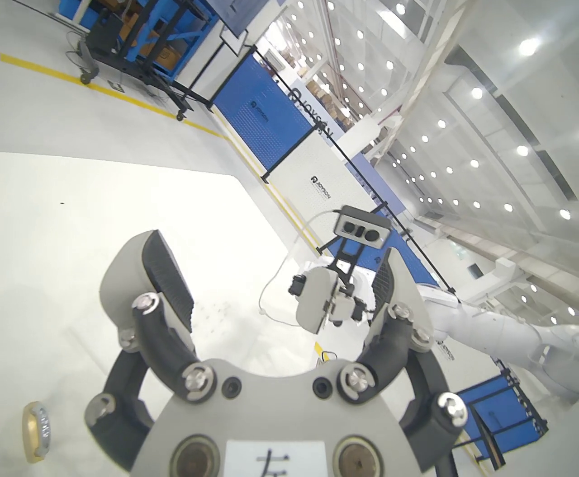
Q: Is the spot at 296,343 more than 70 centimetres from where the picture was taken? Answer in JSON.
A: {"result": false}
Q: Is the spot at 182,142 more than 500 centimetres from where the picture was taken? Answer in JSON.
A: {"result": false}
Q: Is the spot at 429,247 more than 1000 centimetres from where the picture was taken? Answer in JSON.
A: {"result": false}
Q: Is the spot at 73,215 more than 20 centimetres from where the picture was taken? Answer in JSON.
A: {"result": true}
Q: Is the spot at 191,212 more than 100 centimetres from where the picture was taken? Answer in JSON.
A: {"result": false}
